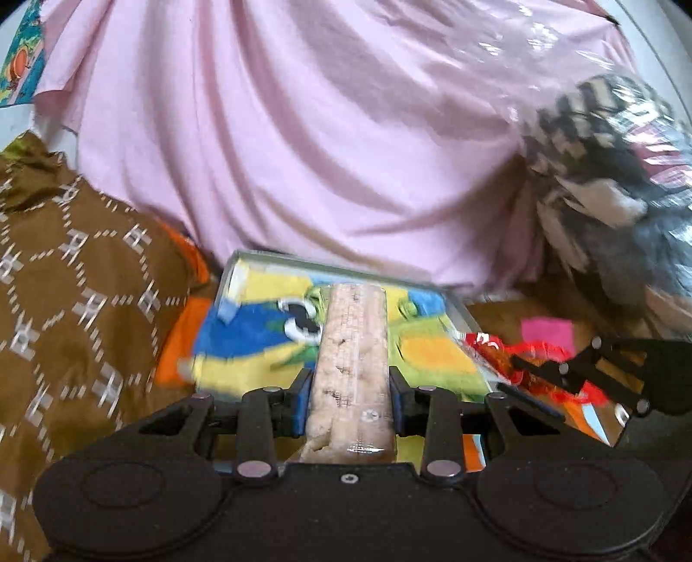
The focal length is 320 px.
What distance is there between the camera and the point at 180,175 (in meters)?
0.357

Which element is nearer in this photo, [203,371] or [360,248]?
[203,371]

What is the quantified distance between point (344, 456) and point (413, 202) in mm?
430

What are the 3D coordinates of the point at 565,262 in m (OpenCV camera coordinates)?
(0.365, -0.061, 0.456)

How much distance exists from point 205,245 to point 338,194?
7.82 inches

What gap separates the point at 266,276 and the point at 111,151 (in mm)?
296

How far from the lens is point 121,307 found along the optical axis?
0.741ft

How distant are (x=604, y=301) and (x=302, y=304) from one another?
0.465m

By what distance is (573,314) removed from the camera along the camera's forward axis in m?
0.461

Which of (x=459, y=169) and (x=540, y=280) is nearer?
(x=459, y=169)

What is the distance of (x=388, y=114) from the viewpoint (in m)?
0.432

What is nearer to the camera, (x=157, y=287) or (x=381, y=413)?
(x=381, y=413)

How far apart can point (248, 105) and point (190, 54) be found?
0.118 metres

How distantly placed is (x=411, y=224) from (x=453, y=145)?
161 mm

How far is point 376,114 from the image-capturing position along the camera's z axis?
428mm

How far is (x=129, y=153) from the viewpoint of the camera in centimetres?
33.5

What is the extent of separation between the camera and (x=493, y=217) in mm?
548

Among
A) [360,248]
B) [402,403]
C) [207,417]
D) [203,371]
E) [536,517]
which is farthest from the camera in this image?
[360,248]

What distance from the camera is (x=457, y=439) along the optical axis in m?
0.069

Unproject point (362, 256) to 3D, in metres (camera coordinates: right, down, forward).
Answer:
(0.018, -0.061, 0.464)

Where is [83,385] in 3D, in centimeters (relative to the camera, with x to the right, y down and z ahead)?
(-20.2, 6.6, 17.8)

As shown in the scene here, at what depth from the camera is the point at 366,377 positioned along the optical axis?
0.123 meters

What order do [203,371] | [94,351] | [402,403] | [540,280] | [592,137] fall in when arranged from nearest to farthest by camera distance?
[402,403] < [94,351] < [203,371] < [592,137] < [540,280]
